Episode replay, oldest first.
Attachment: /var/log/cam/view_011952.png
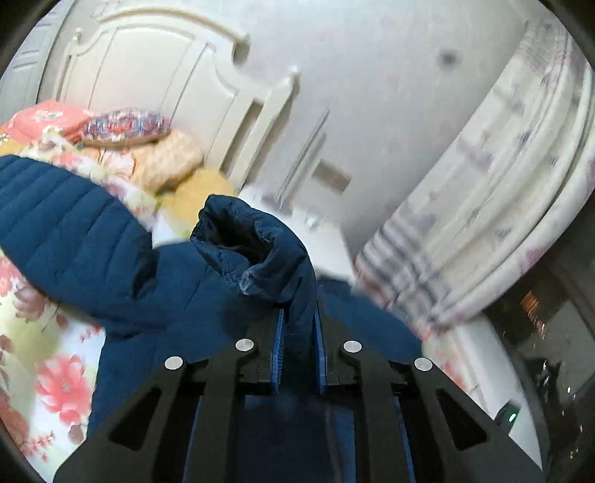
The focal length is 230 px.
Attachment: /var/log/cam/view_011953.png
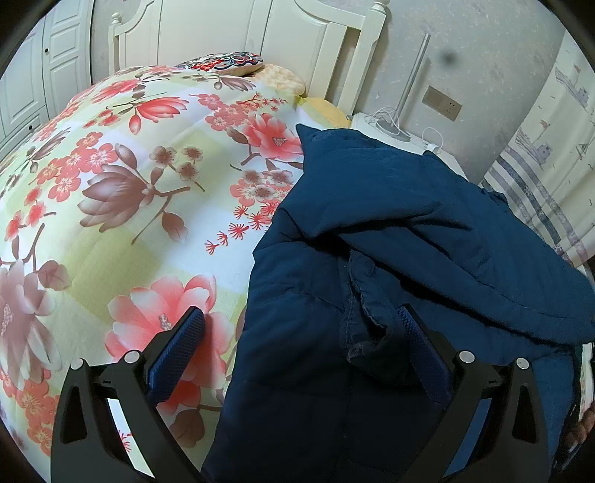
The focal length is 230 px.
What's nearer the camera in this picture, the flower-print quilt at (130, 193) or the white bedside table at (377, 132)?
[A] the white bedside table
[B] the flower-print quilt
[B]
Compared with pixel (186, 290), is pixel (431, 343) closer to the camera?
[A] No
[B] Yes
[B]
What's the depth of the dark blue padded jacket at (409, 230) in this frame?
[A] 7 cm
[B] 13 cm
[B]
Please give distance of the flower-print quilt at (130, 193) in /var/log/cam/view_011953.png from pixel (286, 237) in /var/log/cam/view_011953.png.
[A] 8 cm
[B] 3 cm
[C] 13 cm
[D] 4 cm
[C]
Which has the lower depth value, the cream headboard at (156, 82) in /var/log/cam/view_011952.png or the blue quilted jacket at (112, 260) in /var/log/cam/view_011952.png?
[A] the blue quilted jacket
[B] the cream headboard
[A]
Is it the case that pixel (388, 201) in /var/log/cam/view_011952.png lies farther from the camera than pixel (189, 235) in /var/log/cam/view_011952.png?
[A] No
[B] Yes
[B]
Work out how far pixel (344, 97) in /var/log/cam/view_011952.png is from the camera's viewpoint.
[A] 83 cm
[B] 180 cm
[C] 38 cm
[A]
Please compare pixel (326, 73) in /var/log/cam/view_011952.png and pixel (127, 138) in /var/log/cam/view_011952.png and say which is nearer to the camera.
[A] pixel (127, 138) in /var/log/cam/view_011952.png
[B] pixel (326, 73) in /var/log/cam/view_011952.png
[A]
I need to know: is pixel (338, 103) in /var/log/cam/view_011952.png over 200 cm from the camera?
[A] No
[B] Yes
[A]
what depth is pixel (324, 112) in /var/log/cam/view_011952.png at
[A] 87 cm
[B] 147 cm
[A]
